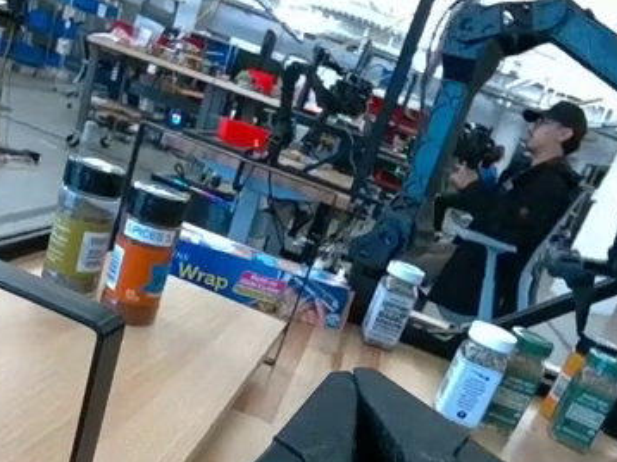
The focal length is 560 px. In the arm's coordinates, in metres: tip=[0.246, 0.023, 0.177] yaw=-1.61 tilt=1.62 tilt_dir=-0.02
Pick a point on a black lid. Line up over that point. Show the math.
Black lid: pixel (93, 176)
Where the gripper would land: below the image
Offset right in the image ≈ -0.162 m
Offset up in the image ≈ 0.327 m
Image right, in the arm's axes = (cos(yaw), sin(yaw)) = (cos(-1.61), sin(-1.61)) = (-0.039, -0.999)
Image up, in the arm's axes = (-sin(yaw), cos(yaw)) = (0.999, -0.039)
Move = offset right × image right + offset up × image up = -0.162 × (-0.039, -0.999) + 0.327 × (0.999, -0.039) = (0.333, 0.149) m
Target = tip + move = (0.246, 0.023) + (0.333, 0.149) = (0.579, 0.172) m
Distance to move = √(0.333² + 0.149²) = 0.365 m
Already lined up (within 0.02 m)? 0.365 ≥ 0.02, so no
